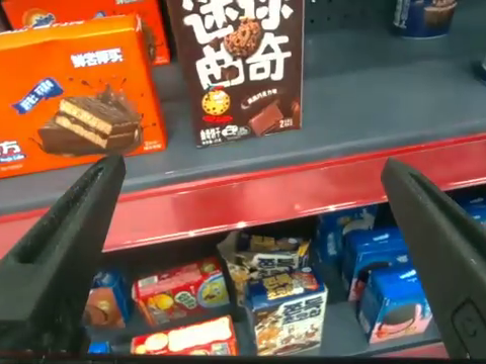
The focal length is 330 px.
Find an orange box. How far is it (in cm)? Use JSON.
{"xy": [29, 101], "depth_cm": 24.0}
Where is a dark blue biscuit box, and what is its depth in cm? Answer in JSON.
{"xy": [394, 314], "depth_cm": 50.5}
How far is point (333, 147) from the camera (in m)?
0.264
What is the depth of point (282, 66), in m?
0.249
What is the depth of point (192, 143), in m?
0.288
